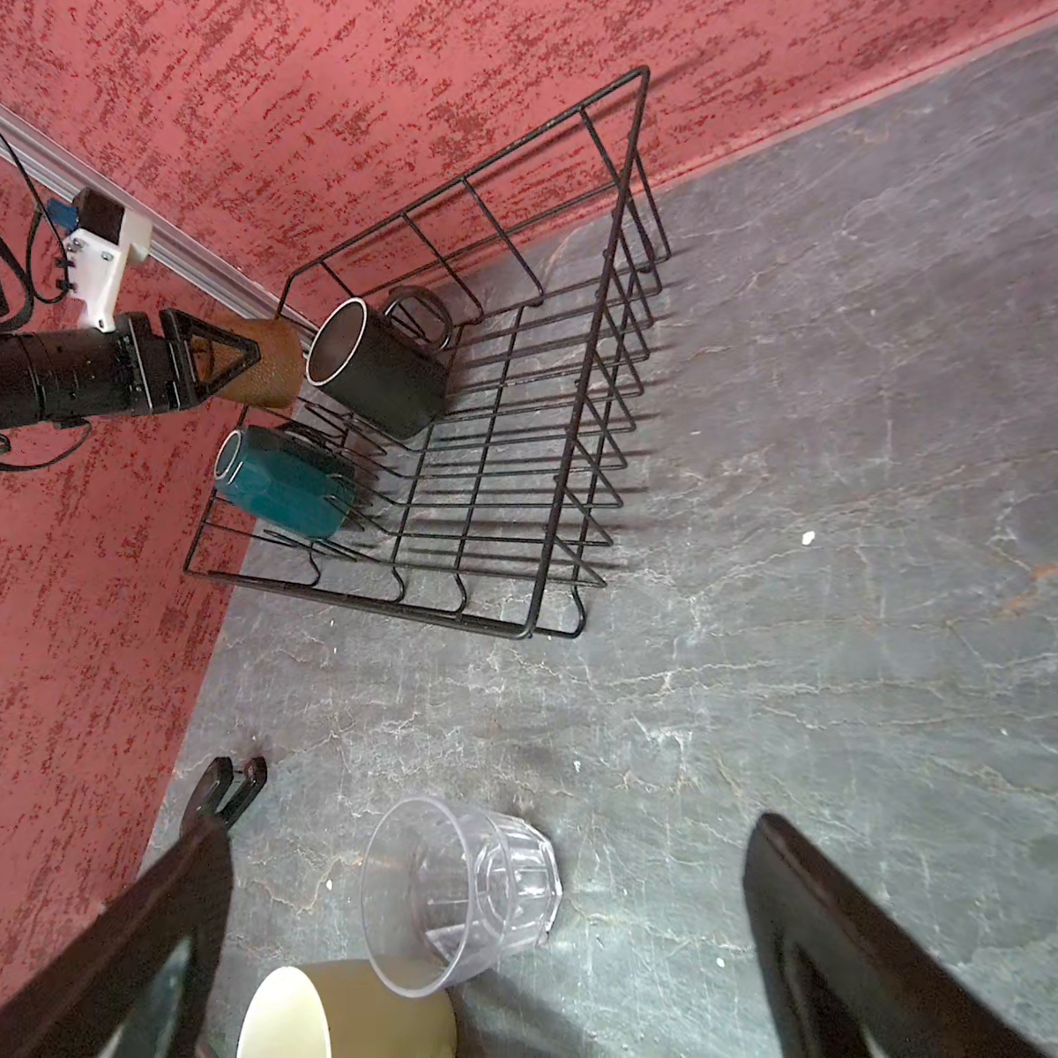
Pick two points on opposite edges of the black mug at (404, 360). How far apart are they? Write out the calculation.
Actual size ≈ 11.4 cm
Edges: (332, 314), (445, 386)
Size in the image = √((445 − 332)² + (386 − 314)²) = 134 px
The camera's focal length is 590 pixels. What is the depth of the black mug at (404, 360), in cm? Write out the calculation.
Depth = focal length × actual size ÷ size in the image = 590 × 11.4 ÷ 134 = 50.2 cm
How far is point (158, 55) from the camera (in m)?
0.517
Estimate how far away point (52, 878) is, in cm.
67.1
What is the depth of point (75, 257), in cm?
42.6
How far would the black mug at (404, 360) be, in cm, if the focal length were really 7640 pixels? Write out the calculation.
Depth = focal length × actual size ÷ size in the image = 7640 × 11.4 ÷ 134 = 650.0 cm
